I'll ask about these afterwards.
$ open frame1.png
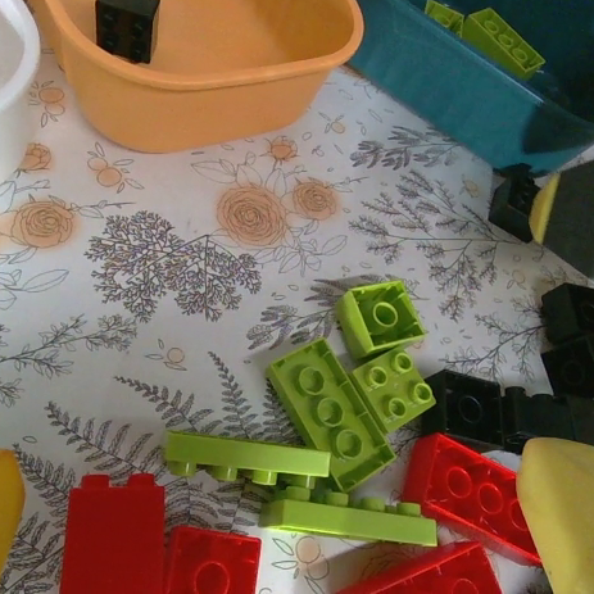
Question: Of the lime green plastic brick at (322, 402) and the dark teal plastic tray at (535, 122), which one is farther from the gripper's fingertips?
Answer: the dark teal plastic tray

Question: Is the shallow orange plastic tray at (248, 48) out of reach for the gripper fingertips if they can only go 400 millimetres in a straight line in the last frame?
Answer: nope

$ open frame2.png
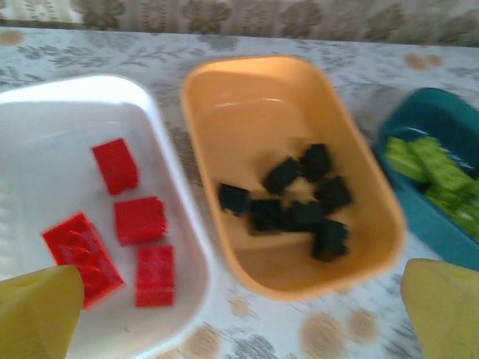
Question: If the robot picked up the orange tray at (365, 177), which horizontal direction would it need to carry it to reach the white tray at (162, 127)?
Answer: left

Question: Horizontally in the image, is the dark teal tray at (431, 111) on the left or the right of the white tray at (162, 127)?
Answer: right

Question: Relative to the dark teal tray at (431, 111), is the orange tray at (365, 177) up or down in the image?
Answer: down

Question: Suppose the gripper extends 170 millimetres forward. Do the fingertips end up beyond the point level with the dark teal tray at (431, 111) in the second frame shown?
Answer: nope

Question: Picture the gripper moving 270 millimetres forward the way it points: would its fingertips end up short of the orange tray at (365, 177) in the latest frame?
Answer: nope

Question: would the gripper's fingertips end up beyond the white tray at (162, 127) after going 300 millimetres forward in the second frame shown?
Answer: yep

